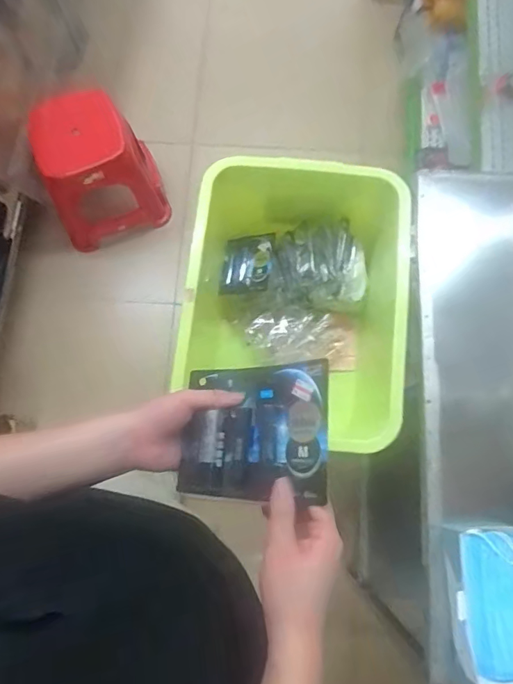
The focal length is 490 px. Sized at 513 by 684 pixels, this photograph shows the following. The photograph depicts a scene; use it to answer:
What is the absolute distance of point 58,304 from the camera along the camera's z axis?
66.00 inches

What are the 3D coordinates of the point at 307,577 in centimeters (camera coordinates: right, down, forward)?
(4.2, 19.4, 40.1)

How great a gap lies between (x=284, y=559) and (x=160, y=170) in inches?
60.55

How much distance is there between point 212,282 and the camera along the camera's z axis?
1024mm

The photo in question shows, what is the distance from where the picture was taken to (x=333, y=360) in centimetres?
103.6

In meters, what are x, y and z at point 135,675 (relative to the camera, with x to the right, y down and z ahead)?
(-0.120, 0.331, 0.483)

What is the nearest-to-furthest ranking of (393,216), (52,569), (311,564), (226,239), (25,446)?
(311,564) → (25,446) → (52,569) → (393,216) → (226,239)

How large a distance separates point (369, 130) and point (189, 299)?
4.210ft

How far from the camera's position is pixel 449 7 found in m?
1.658

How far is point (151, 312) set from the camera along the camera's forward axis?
5.479ft

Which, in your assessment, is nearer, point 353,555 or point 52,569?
point 52,569

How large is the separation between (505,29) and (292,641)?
4.760ft

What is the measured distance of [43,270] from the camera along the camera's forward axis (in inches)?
65.00

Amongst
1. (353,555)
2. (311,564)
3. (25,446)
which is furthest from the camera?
(353,555)

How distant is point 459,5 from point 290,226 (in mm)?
1231

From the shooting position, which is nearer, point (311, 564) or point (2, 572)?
point (311, 564)

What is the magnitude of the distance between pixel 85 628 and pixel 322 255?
2.339 feet

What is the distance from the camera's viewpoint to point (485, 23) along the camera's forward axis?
128.8 cm

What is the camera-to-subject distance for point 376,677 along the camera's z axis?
1347 mm

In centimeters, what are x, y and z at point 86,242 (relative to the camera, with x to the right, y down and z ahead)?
(-56.9, -33.4, 162.8)

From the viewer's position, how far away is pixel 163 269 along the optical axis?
1.710 metres

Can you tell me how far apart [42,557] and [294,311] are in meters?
0.658

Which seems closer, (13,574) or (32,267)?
(13,574)
